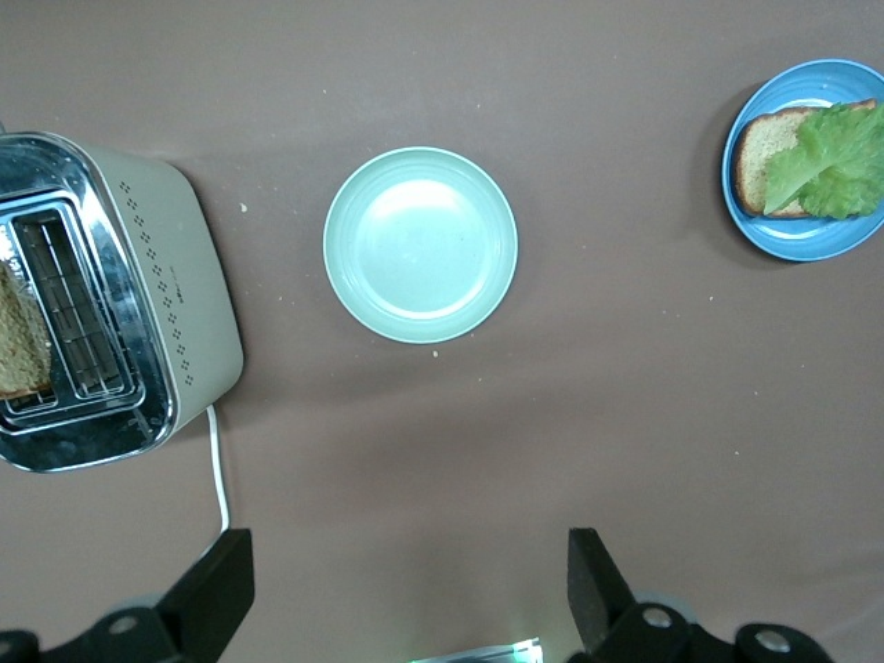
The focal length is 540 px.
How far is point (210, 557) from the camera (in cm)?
13.1
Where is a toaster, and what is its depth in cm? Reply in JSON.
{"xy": [105, 241], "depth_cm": 38.4}
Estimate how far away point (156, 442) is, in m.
0.422
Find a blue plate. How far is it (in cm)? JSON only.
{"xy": [821, 82], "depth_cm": 55.0}
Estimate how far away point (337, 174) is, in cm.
55.3
